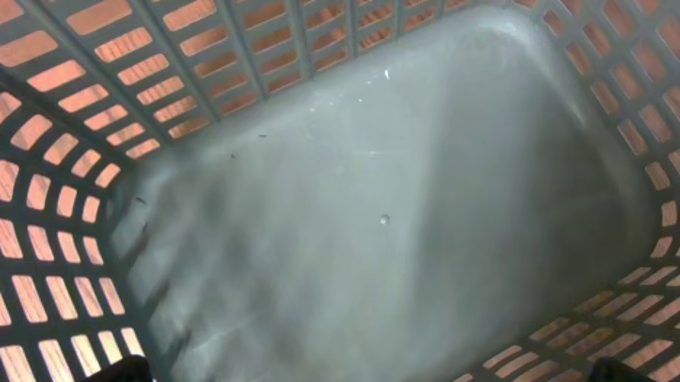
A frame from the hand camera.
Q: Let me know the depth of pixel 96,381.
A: It's about 80 mm away.
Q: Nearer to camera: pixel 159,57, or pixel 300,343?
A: Looks like pixel 159,57.
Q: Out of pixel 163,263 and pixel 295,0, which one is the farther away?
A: Pixel 163,263.
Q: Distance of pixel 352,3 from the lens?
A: 275 mm from the camera.
